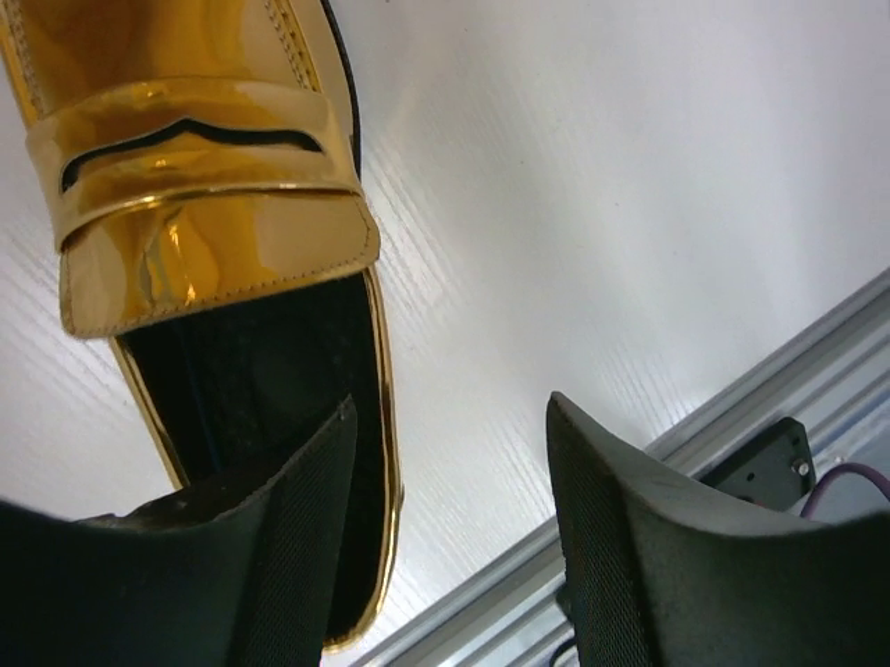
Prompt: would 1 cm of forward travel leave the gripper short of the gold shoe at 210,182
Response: Yes.

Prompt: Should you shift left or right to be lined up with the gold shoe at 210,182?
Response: Left.

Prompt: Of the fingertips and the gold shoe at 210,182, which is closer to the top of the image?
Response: The gold shoe at 210,182.

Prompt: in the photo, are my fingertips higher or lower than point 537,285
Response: Lower.

